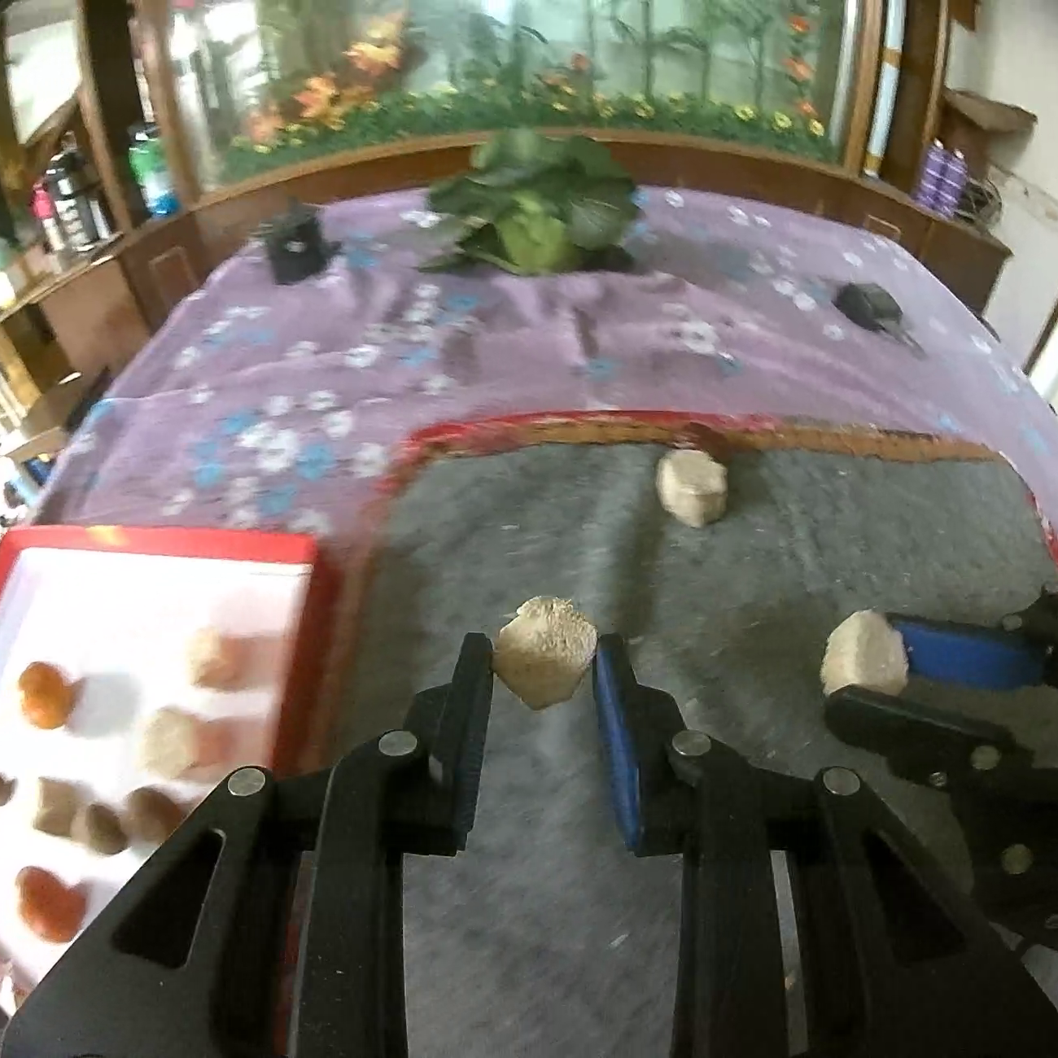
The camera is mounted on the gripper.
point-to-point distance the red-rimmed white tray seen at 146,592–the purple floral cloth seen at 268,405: 5.4 inches.
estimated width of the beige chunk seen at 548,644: 1.0 inches.
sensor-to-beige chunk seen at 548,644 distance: 4.5 inches.
